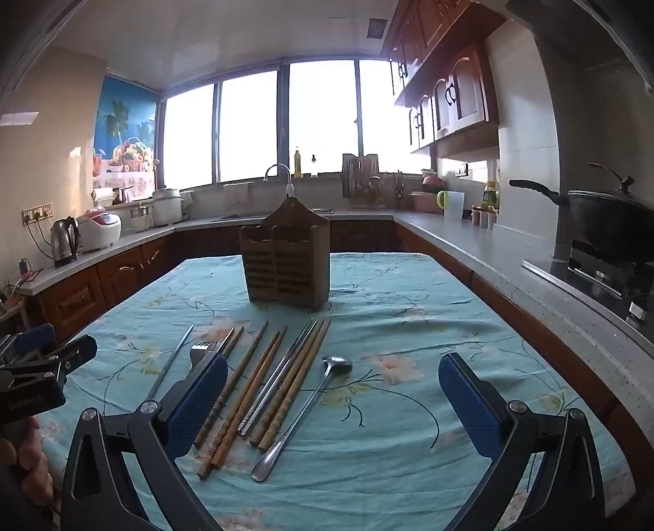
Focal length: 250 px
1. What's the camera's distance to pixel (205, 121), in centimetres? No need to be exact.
Approximately 175 cm.
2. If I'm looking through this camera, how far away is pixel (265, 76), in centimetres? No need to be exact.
Estimated at 161 cm.
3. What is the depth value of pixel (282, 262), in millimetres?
It's roughly 386 mm from the lens.
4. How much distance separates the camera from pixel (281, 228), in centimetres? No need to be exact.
36 cm.
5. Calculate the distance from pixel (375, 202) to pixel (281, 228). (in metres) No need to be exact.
Straight line: 1.46 m.
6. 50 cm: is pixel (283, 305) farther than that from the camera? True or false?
False.
